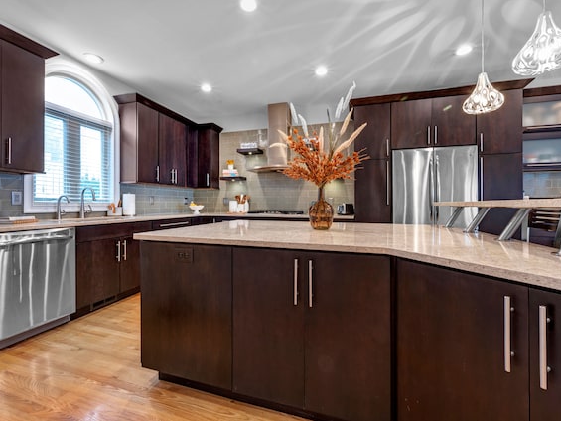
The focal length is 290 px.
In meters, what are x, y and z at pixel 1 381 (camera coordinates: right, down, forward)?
(-1.69, 1.04, 1.70)

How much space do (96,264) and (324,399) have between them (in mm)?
2525

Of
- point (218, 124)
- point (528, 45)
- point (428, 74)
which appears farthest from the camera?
point (218, 124)

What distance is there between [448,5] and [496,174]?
7.04ft

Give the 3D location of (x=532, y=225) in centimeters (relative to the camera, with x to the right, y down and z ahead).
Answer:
(135, 8, 161)

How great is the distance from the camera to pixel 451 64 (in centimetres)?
341

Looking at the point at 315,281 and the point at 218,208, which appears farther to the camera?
the point at 218,208

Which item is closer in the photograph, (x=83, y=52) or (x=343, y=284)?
(x=343, y=284)

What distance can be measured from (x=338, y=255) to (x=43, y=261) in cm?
242

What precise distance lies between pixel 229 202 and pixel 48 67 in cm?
306

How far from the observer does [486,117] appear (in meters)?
3.64

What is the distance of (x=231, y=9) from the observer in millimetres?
2409

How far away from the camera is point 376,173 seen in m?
3.94

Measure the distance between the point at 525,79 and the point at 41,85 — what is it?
5.14m

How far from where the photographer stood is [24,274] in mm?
2182

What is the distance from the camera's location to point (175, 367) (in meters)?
1.63

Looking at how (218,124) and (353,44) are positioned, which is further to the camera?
(218,124)

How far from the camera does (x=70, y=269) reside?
2.55m

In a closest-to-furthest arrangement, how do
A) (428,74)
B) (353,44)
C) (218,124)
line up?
1. (353,44)
2. (428,74)
3. (218,124)

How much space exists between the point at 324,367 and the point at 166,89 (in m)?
4.11

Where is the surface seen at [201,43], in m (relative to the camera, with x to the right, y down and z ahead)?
(-0.81, -1.69, 2.92)

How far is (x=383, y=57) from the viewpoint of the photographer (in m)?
3.25

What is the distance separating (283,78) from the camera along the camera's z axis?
12.4 feet
